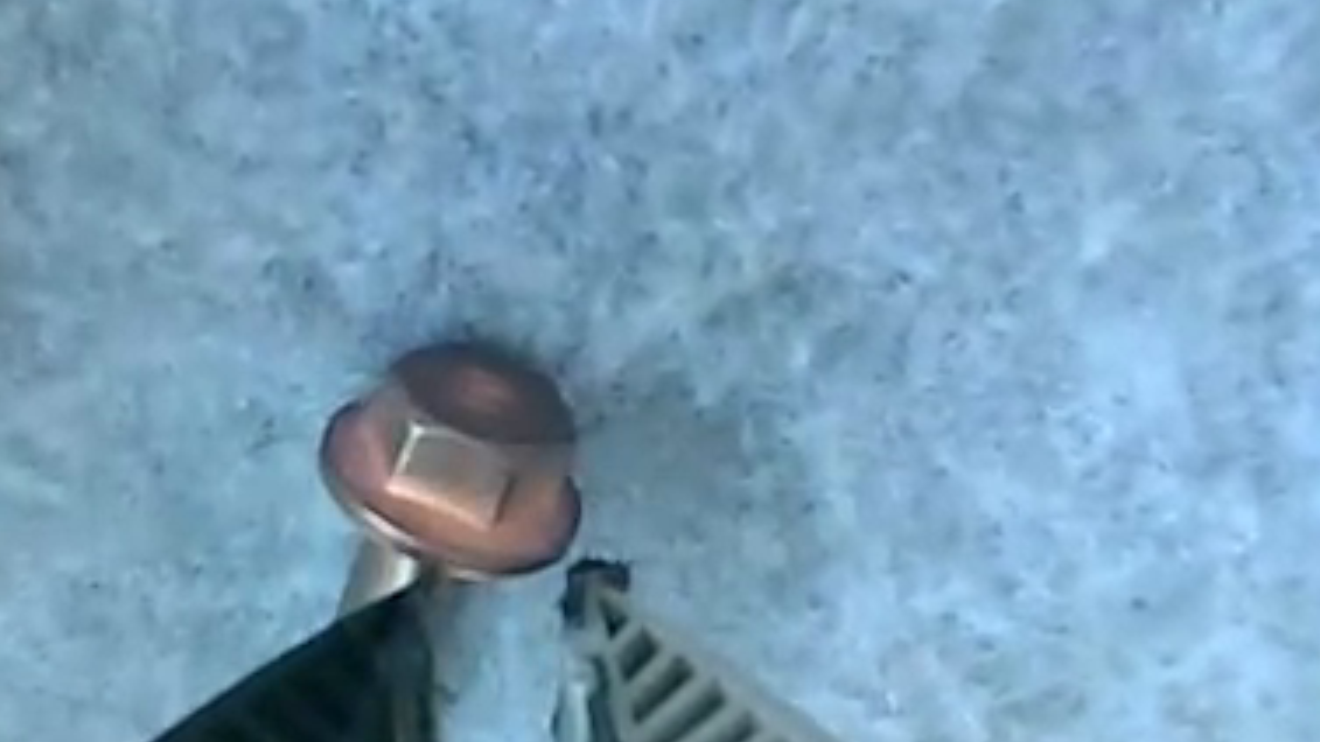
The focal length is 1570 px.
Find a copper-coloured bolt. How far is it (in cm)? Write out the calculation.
Location: (449, 467)
Edge pixels: (323, 462), (568, 462)
Size in the image = 568 − 323 = 245 px
Real size ≈ 1.9 cm
Depth = focal length × real size ÷ size in the image = 1570 × 1.9 ÷ 245 = 12.2 cm
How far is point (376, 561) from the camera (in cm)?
12.9
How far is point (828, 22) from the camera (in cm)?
11.4
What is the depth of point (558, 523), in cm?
12.0
